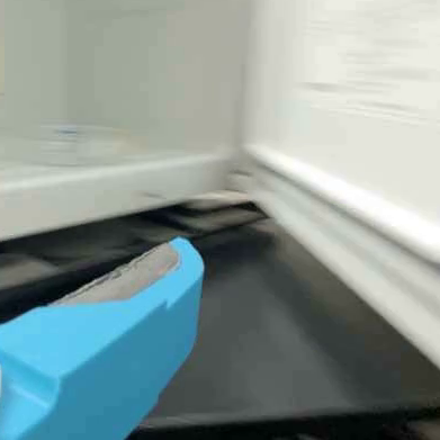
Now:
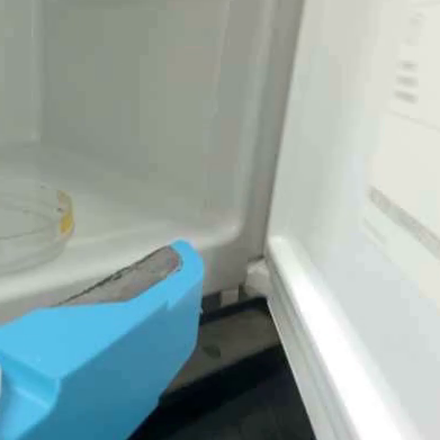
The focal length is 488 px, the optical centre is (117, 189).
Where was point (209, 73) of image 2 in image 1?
[200, 55]
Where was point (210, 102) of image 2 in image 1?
[202, 74]
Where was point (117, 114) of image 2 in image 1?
[131, 92]
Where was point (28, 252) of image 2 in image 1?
[106, 154]
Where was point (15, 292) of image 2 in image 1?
[104, 171]
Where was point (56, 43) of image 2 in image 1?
[78, 47]
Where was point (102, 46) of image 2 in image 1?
[118, 45]
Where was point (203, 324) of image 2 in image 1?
[205, 212]
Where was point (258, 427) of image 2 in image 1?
[245, 253]
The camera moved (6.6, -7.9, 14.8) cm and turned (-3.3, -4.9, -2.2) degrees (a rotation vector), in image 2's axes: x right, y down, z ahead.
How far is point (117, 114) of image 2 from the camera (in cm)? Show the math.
Match in image 1: (131, 92)
Lens distortion: small
Corrected for the turn = (131, 92) rotated by (3.3, 4.9, 2.2) degrees = (178, 63)
Parallax in x = 178 - 117 = 61 px
Pixels from centre = 178 - 117 = 61 px
Depth = (focal length * move right - pixels from centre * move ahead) / parallax = (488 * 6.6 - 61 * 14.8) / 61 = (3220.8 - 902.8) / 61 = 2318 / 61 = 38.0 cm
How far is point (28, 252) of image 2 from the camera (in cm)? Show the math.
Match in image 1: (106, 154)
Lens distortion: small
Corrected for the turn = (106, 154) rotated by (3.3, 4.9, 2.2) degrees = (150, 126)
Parallax in y = 126 - 252 = -126 px
Pixels from centre = 126 - 189 = -63 px
Depth = (focal length * move down - pixels from centre * move ahead) / parallax = (488 * (-7.9) - (-63) * 14.8) / (-126) = (-3855.2 - (-932.4)) / (-126) = -2922.8 / (-126) = 23.2 cm
